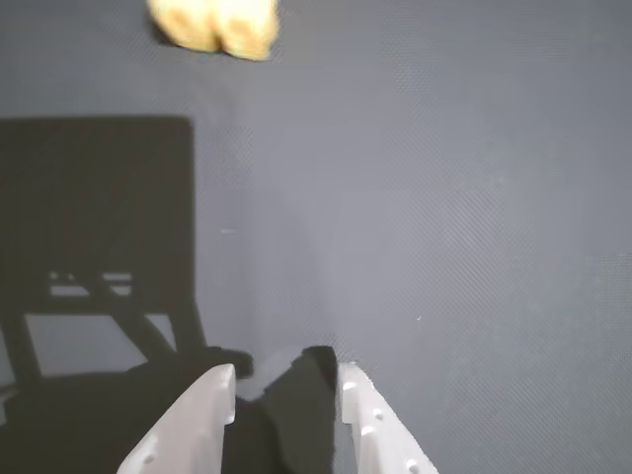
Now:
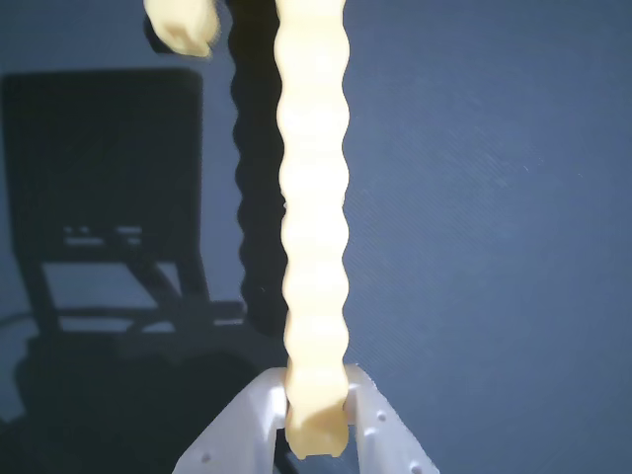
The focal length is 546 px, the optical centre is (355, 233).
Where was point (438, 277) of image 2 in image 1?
[428, 299]
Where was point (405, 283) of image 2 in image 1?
[388, 304]
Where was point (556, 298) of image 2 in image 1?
[564, 334]
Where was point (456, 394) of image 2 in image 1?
[440, 442]
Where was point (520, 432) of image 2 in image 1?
out of view
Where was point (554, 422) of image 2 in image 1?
out of view
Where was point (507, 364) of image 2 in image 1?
[502, 410]
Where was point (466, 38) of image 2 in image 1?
[475, 28]
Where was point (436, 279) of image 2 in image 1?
[426, 302]
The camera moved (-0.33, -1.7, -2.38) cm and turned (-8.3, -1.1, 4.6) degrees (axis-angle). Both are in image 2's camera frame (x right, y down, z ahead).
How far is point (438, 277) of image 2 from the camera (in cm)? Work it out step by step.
In image 1: (428, 299)
Lens distortion: small
Corrected for the turn = (428, 299) rotated by (8.3, 1.1, -4.6) degrees = (440, 213)
Parallax in y = 213 - 277 = -64 px
Pixels from centre = 213 - 233 = -20 px
Depth = (focal length · move down - pixels from centre · move ahead) / parallax = (546 · (-1.7) - (-20) · (-2.38)) / (-64) = (-928.2 - 47.6) / (-64) = -975.8 / (-64) = 15.2 cm
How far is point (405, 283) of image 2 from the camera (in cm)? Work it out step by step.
In image 1: (388, 304)
Lens distortion: small
Corrected for the turn = (388, 304) rotated by (8.3, 1.1, -4.6) degrees = (401, 221)
Parallax in y = 221 - 283 = -62 px
Pixels from centre = 221 - 233 = -12 px
Depth = (focal length · move down - pixels from centre · move ahead) / parallax = (546 · (-1.7) - (-12) · (-2.38)) / (-62) = (-928.2 - 28.56) / (-62) = -956.76 / (-62) = 15.4 cm
